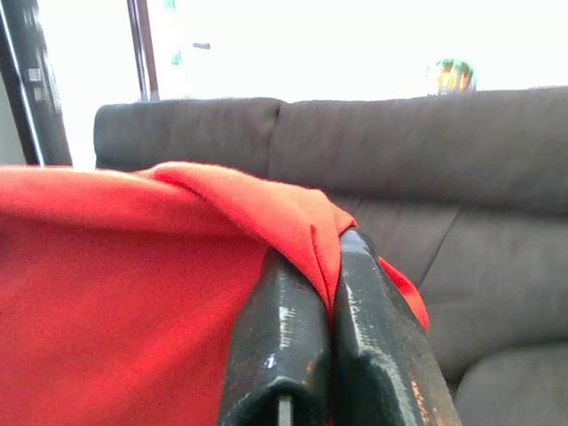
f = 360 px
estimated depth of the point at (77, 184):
10 cm
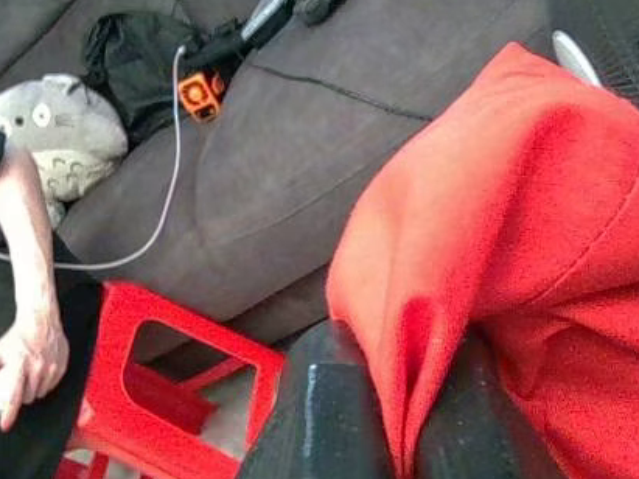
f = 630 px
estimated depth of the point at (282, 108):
90 cm
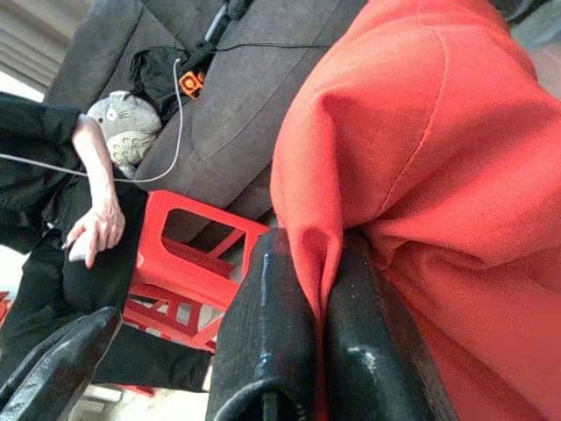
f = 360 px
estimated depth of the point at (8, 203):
83 cm
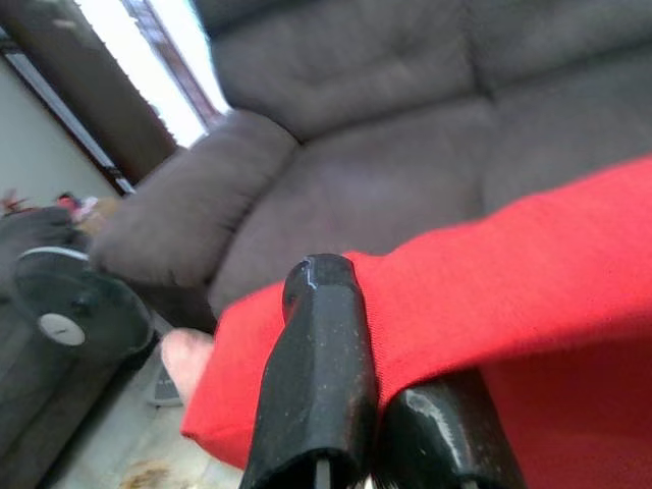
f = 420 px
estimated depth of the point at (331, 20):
92 cm
